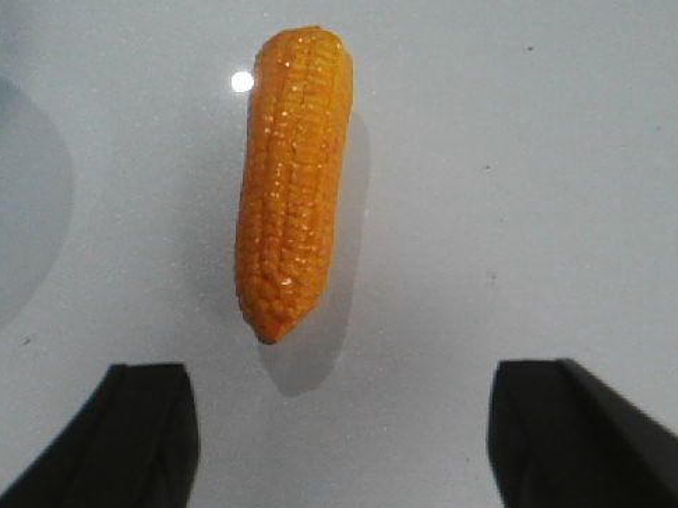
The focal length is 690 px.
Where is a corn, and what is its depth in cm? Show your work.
Pixel: (300, 95)
Edge pixels: (270, 341), (309, 27)
Span in pixels = √((309 - 270)² + (341 - 27)²) = 316 px
Physical span ≈ 13.2 cm
Distance from the camera = focal length · physical span / span in pixels = 690 · 13.2 / 316 = 28.8 cm
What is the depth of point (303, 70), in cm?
28.2
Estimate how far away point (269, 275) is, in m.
0.26
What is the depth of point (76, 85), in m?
0.34
